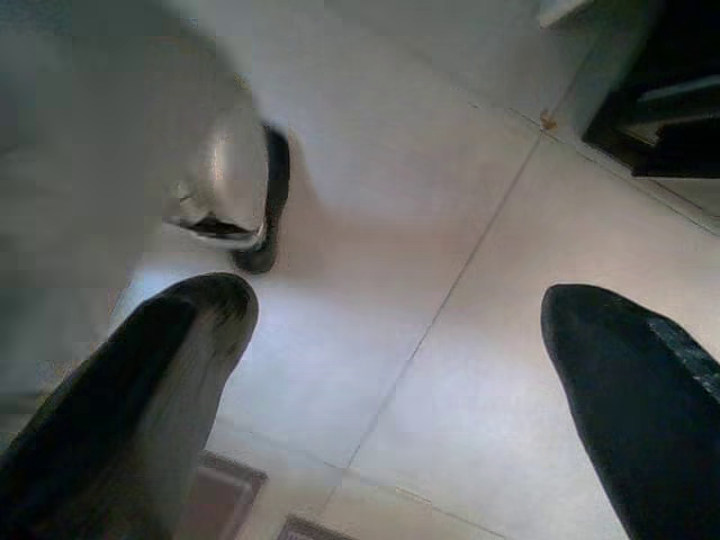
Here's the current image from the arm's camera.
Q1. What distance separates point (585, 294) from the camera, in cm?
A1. ~9.1 centimetres

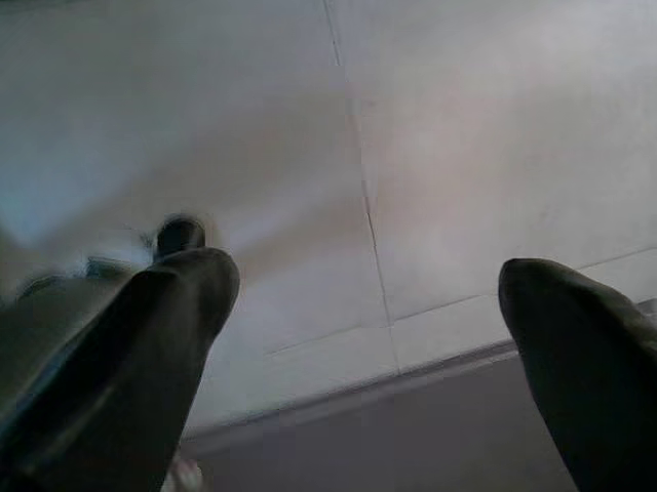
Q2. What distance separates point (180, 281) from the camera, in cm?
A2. ~7.6 centimetres

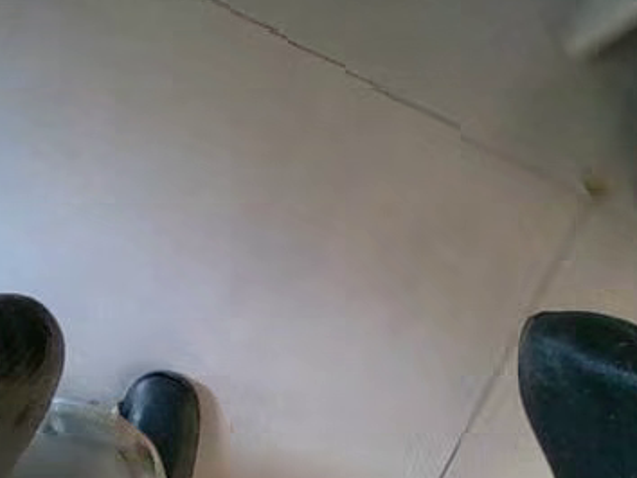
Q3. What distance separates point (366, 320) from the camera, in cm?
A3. ~60.6 centimetres

